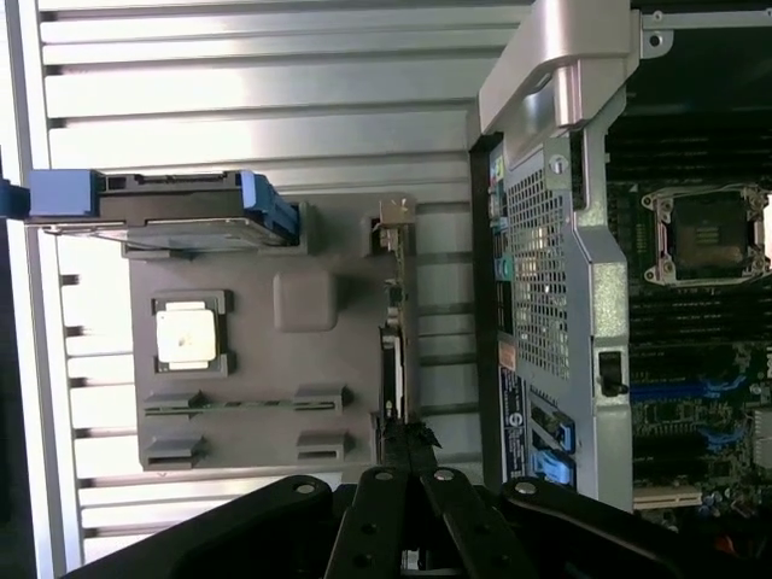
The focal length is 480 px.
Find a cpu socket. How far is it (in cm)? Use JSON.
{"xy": [708, 229], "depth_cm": 35.7}
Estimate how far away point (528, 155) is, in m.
0.271
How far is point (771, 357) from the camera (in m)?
0.365
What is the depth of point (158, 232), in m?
0.237
